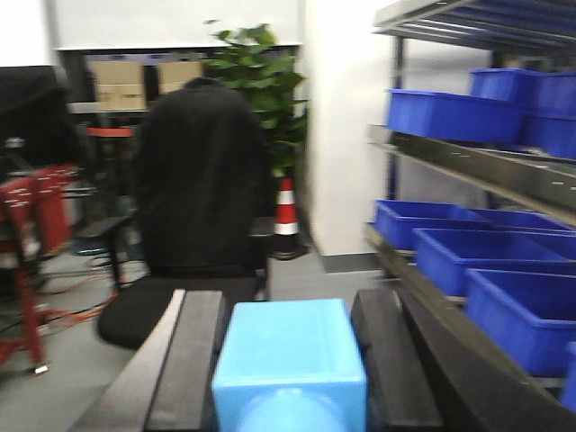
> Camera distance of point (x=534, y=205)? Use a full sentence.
In camera coordinates, point (x=534, y=205) has a depth of 1.05 metres.
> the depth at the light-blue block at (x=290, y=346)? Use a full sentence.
The camera is separated from the light-blue block at (x=290, y=346) by 0.09 metres.
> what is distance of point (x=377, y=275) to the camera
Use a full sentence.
The range from the camera to point (x=377, y=275) is 2.46 metres.
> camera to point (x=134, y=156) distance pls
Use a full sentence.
Point (x=134, y=156) sits 1.69 metres from the camera.
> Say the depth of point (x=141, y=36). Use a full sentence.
Measured from the camera, point (x=141, y=36) is 2.91 metres away.
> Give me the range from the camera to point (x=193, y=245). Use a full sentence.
The z-distance from the camera to point (x=193, y=245) is 1.70 metres.
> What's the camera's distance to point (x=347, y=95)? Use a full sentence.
The depth of point (x=347, y=95) is 2.26 metres.
